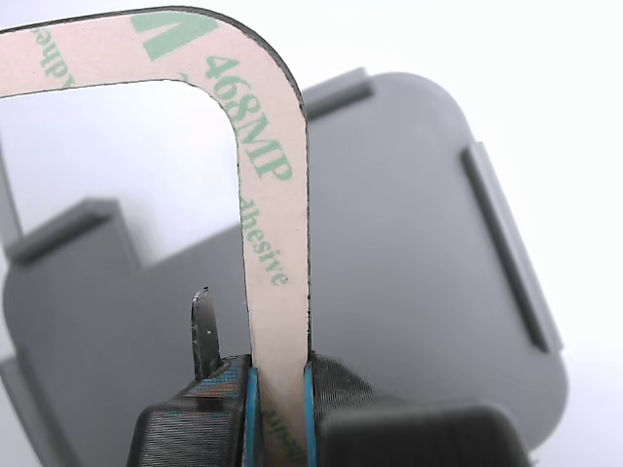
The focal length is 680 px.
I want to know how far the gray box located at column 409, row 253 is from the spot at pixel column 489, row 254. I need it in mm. approximately 33 millimeters
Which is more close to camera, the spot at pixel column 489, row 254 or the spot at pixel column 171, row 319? the spot at pixel column 489, row 254
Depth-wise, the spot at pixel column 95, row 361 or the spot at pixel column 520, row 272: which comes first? the spot at pixel column 520, row 272
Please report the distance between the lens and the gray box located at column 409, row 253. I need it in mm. approximately 272 millimeters
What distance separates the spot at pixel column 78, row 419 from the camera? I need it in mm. approximately 316 millimeters
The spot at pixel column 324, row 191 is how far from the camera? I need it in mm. approximately 276 millimeters
